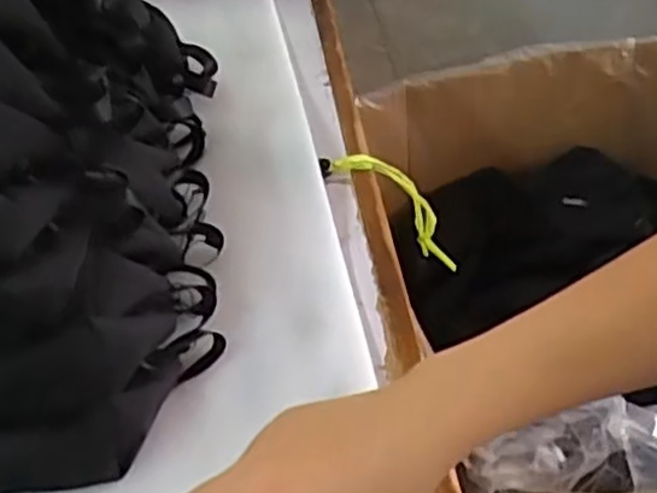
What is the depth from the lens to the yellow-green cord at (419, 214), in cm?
69.4
